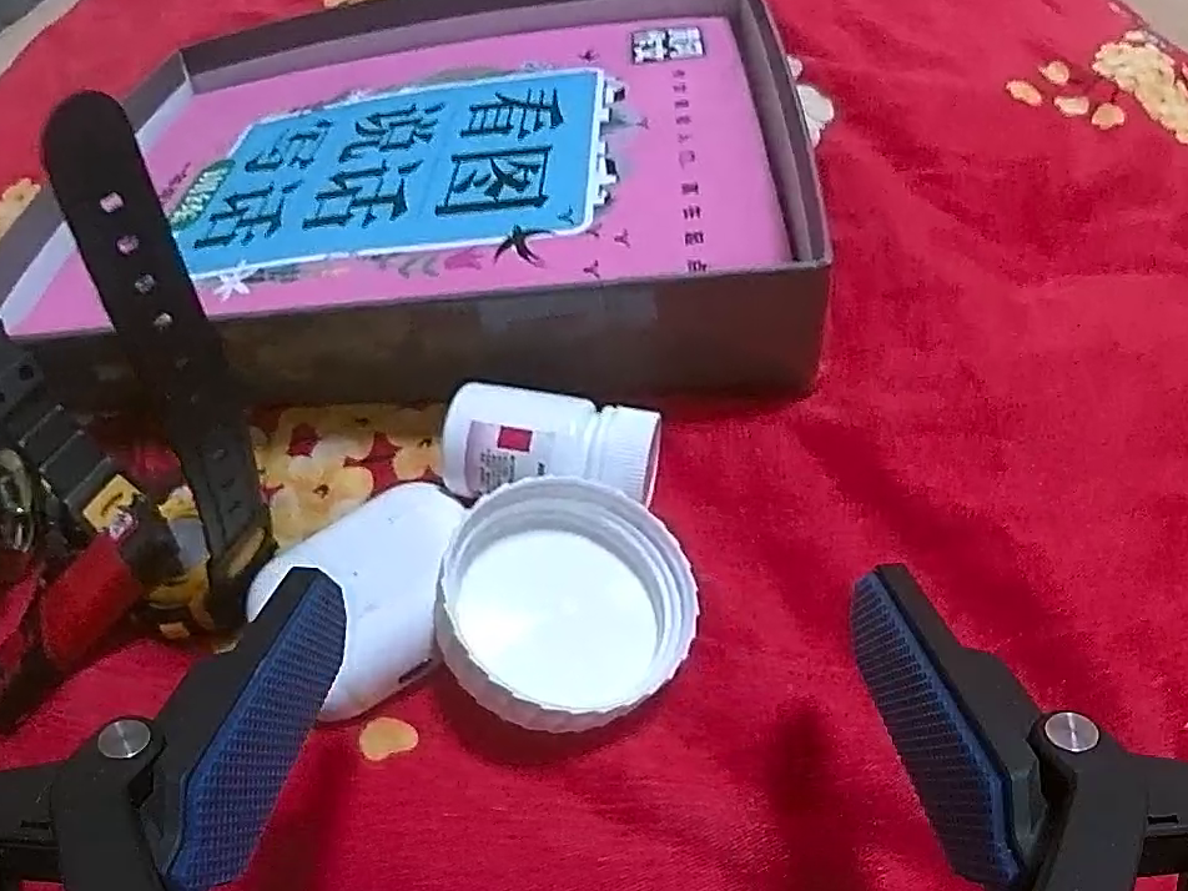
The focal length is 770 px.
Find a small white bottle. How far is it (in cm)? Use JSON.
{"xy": [549, 446], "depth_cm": 16.3}
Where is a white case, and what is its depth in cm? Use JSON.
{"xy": [367, 594], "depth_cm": 15.2}
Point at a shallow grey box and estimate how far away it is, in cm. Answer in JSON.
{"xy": [492, 343], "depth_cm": 18.2}
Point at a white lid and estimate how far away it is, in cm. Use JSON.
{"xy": [563, 604], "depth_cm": 14.5}
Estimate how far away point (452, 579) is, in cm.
14.0
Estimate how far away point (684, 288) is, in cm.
16.7
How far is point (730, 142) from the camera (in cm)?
25.1
